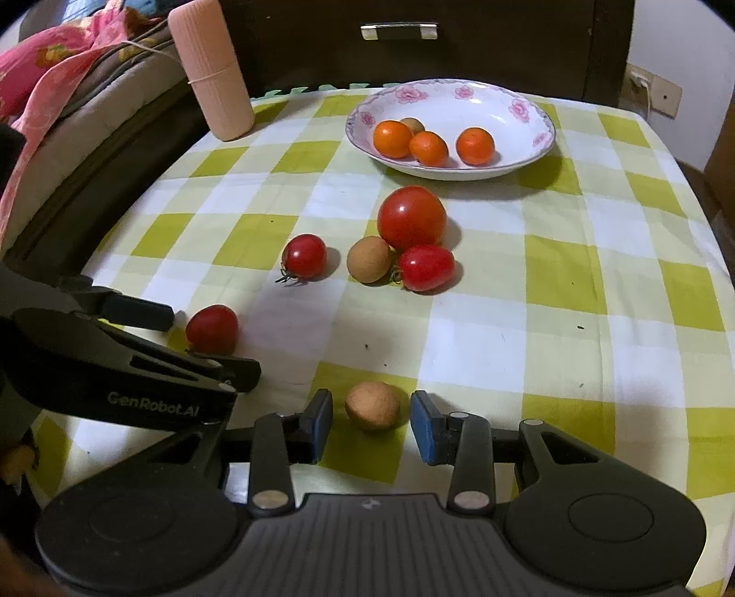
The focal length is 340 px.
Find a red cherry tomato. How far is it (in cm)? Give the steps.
Pixel: (412, 216)
Opposite edges: (377, 223), (444, 210)
Span in pixels = √((444 − 377)² + (223 − 210)²) = 68 px
True span ≈ 4.3 cm
Distance = focal length × true span ÷ span in pixels = 340 × 4.3 ÷ 68 = 21.5 cm
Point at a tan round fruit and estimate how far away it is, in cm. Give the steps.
Pixel: (371, 402)
Opposite edges: (345, 406), (399, 406)
Span in pixels = 399 − 345 = 54 px
True span ≈ 2.4 cm
Distance = focal length × true span ÷ span in pixels = 340 × 2.4 ÷ 54 = 15.1 cm
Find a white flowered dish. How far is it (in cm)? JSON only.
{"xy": [448, 106], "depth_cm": 30.3}
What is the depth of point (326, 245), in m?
0.239
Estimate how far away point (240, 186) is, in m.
0.296
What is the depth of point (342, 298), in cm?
21.3
